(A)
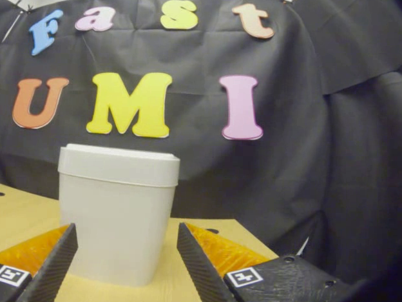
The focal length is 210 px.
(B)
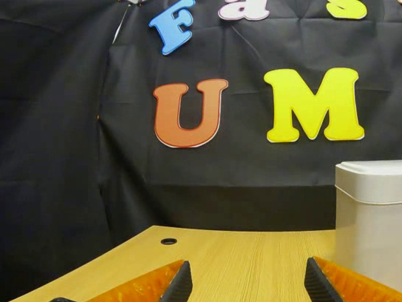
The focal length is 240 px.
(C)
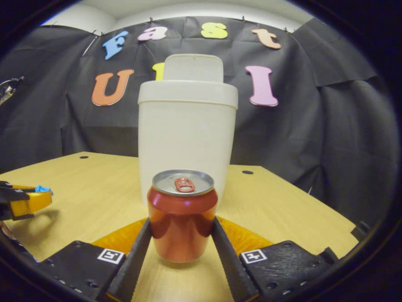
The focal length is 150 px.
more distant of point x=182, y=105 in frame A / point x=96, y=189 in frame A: point x=182, y=105 in frame A
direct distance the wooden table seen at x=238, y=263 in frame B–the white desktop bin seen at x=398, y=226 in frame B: 389 mm
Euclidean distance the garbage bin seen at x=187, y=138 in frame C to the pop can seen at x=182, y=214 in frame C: 184 mm
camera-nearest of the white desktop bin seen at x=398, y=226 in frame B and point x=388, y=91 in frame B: the white desktop bin seen at x=398, y=226 in frame B
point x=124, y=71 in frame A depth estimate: 791 mm
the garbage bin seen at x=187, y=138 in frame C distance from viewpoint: 262 mm
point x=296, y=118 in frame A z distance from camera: 832 mm
